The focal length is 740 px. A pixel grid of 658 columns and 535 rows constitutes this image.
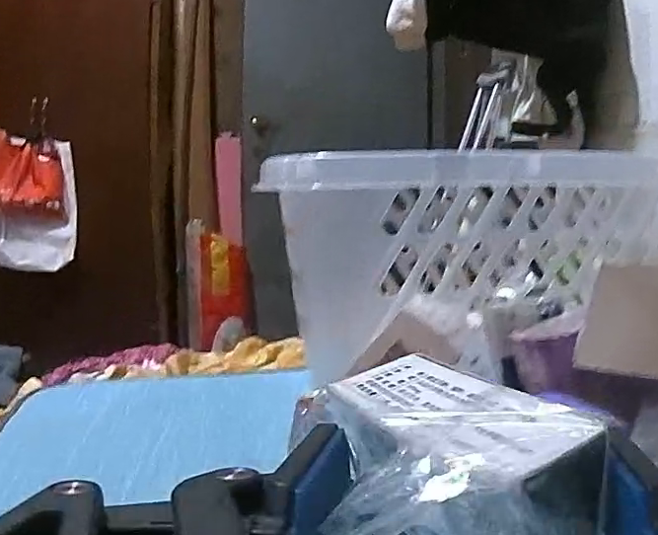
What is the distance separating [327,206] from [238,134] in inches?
101.53

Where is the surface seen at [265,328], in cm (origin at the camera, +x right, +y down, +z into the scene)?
(-25.0, 23.5, 288.1)

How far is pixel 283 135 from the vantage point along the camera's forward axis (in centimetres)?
283.4

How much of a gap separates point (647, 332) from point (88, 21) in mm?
2505

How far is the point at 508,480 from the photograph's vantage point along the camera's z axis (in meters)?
0.118

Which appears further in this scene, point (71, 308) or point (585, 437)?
point (71, 308)

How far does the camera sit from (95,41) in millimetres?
2378

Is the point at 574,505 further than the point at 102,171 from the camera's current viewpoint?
No

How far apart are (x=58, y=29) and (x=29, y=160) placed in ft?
1.509

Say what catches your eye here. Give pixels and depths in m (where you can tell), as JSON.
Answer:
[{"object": "plastic-wrapped box", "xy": [458, 443], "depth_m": 0.131}, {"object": "blue table", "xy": [152, 443], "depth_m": 0.346}, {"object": "clear plastic basket", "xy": [527, 206]}]

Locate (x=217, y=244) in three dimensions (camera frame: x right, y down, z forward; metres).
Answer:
(-0.416, -0.085, 2.722)

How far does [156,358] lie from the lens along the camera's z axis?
4.620 ft

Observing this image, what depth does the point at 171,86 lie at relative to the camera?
271.4 cm

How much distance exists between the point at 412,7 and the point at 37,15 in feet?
5.106

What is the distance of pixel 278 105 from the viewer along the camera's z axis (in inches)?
110.84

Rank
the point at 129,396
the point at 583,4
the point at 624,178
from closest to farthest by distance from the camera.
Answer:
the point at 624,178 < the point at 129,396 < the point at 583,4

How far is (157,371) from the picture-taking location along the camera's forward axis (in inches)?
53.62

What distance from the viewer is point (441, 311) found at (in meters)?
0.282
